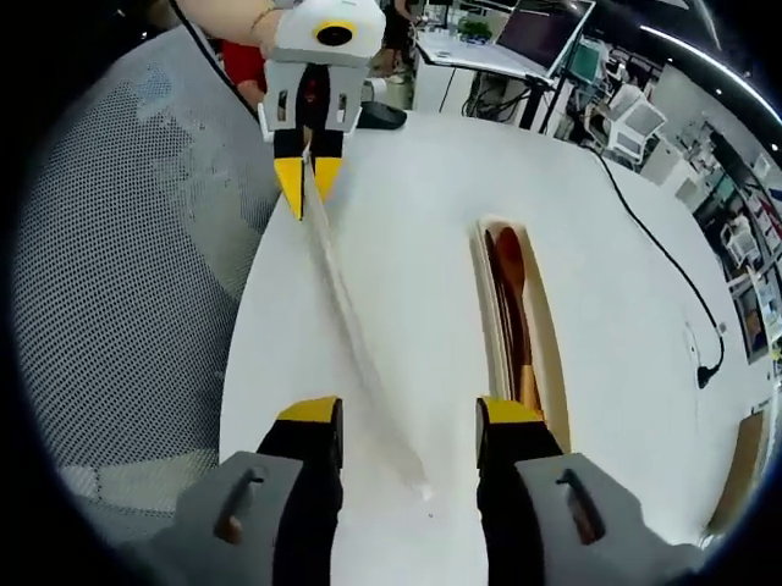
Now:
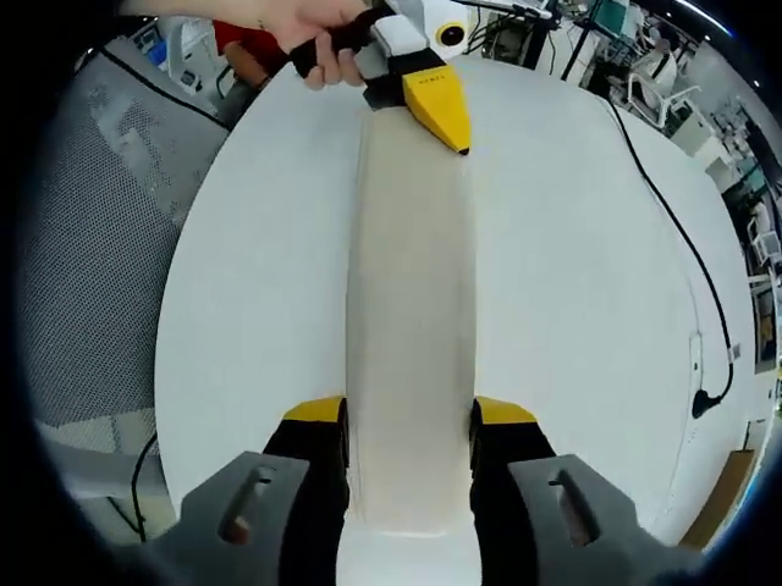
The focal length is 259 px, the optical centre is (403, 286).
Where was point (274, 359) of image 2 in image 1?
[408, 376]
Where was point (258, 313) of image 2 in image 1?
[383, 336]
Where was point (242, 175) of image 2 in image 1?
[326, 211]
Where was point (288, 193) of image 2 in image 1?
[388, 233]
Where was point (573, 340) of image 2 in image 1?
[610, 335]
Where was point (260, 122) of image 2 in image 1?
hidden
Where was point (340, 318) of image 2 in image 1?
[464, 334]
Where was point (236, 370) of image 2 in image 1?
[361, 394]
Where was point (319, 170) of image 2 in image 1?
[410, 216]
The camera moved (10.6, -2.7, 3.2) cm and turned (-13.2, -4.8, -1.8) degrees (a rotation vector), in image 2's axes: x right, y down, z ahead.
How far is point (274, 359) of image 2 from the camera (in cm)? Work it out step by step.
Match in image 1: (408, 376)
Lens distortion: too large to triangulate
Depth by eye ≈ 15.6 cm
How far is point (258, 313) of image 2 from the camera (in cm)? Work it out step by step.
Match in image 1: (383, 336)
Lens distortion: too large to triangulate
Depth by eye ≈ 16.6 cm
